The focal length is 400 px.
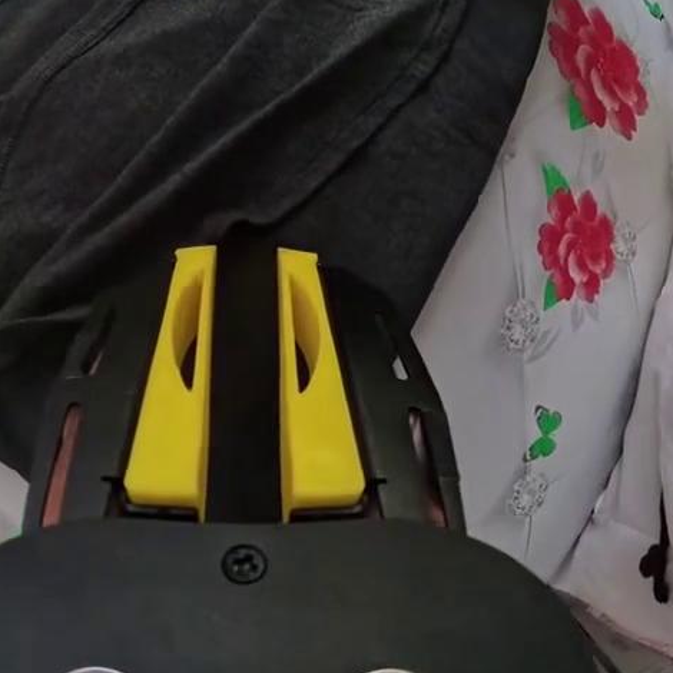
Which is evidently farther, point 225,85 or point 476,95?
point 476,95

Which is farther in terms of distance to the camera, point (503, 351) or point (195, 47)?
point (503, 351)

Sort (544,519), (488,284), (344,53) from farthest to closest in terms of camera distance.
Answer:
(544,519) → (488,284) → (344,53)

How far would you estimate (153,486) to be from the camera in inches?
2.47

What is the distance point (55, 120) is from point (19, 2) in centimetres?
8.9

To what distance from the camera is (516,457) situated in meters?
0.26

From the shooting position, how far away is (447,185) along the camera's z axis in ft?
0.64

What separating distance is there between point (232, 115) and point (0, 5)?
0.16 m

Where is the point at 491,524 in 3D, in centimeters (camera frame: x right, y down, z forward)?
(11.0, 13.2, 26.1)

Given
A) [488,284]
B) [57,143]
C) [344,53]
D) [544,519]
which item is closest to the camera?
[57,143]

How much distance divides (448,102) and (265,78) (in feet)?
0.33

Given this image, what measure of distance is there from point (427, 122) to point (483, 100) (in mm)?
42

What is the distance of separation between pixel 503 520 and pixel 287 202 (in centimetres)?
25.4

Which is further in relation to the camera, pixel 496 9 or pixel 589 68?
pixel 589 68

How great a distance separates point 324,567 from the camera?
54 millimetres

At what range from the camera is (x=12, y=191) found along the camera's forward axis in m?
0.14

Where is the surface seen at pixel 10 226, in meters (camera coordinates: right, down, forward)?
(-0.153, -0.046, 0.143)

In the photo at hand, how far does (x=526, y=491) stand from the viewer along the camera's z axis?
0.873ft

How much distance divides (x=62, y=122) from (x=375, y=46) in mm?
170

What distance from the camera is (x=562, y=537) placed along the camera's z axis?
0.29 metres

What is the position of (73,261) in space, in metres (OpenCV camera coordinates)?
(-0.114, -0.030, 0.148)

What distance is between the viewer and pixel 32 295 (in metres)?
0.14

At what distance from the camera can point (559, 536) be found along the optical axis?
11.28 inches
